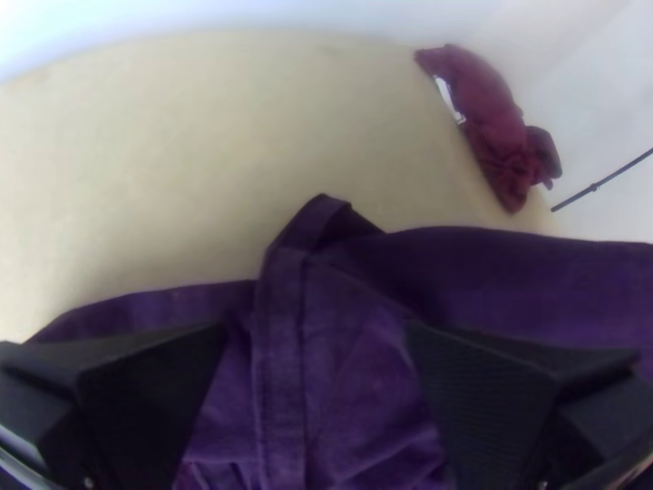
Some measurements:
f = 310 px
- 3D dist the spot at column 96, row 107 to the spot at column 166, row 112: 5.6 cm.
- the spot at column 96, row 107-to-spot at column 322, row 71 depth gap: 11.8 cm.
- estimated depth of the spot at column 161, row 52: 20.7 cm.
- estimated depth of the spot at column 342, row 73: 29.6 cm.
